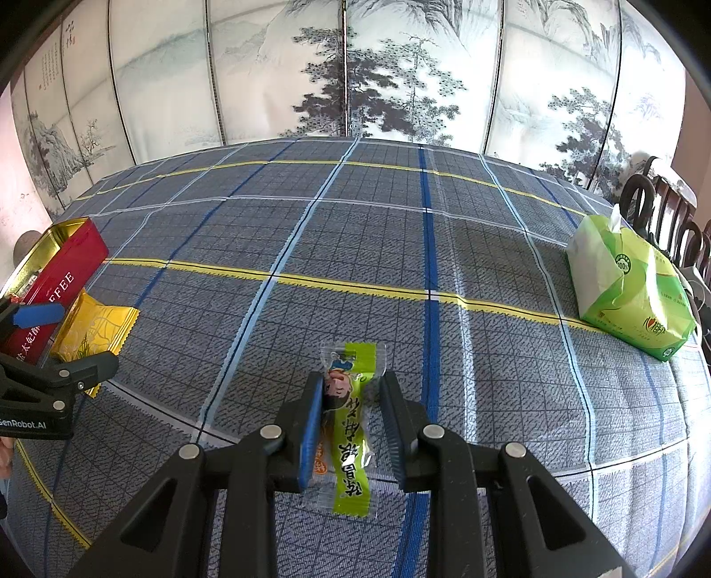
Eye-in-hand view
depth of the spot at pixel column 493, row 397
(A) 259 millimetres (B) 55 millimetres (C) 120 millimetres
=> (C) 120 millimetres
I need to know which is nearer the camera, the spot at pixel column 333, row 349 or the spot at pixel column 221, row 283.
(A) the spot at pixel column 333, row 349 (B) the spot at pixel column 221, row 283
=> (A) the spot at pixel column 333, row 349
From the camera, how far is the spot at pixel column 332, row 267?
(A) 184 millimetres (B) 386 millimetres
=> (A) 184 millimetres
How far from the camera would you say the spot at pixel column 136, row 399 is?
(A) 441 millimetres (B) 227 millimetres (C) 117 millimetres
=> (C) 117 millimetres
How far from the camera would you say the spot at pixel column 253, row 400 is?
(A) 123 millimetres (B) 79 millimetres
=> (A) 123 millimetres
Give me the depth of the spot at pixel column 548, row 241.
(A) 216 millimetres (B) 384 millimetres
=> (A) 216 millimetres
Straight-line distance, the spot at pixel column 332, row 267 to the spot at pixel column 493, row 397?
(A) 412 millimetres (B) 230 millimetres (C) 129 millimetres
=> (C) 129 millimetres
